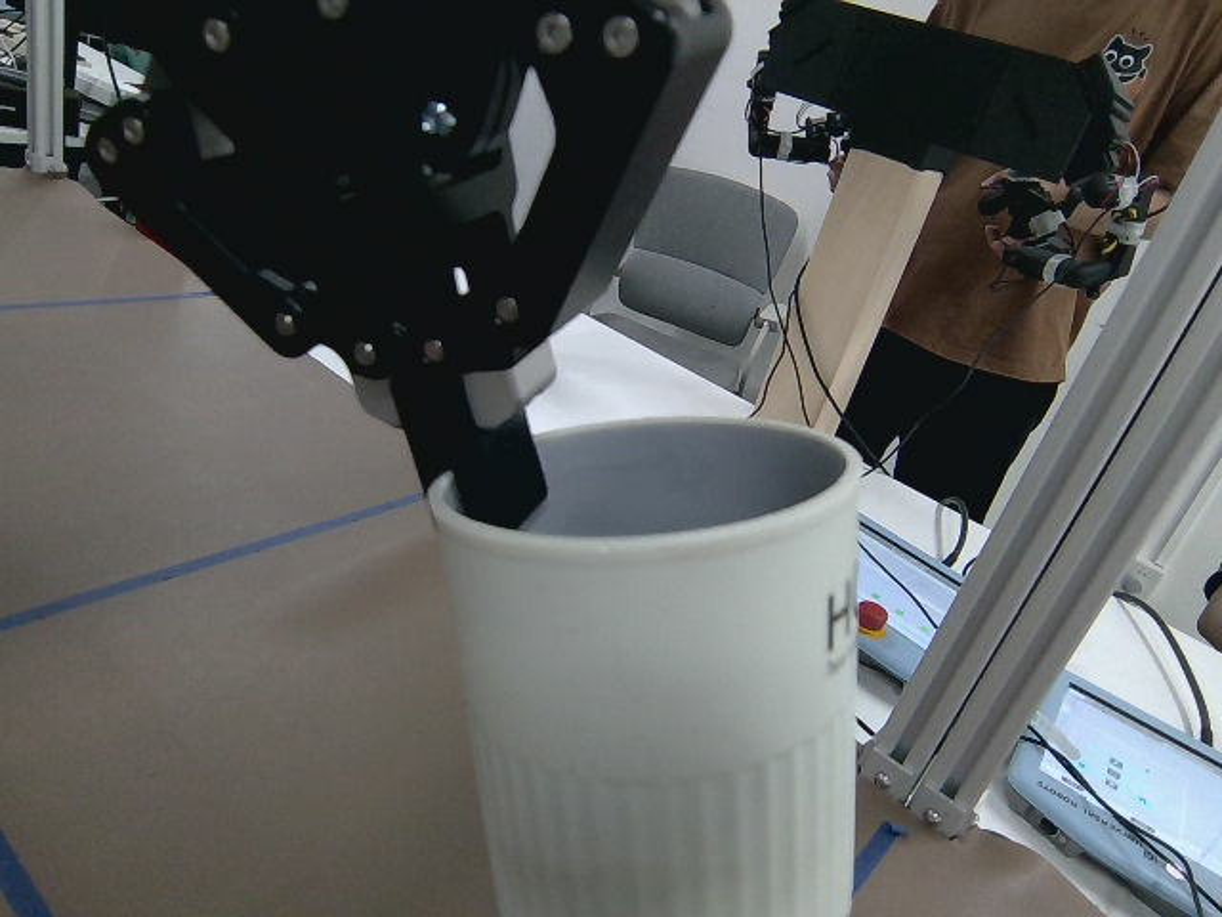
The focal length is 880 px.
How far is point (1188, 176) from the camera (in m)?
0.372
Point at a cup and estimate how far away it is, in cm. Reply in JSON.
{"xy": [659, 631], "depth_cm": 15.4}
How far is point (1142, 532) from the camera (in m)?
0.412
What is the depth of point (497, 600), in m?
0.165
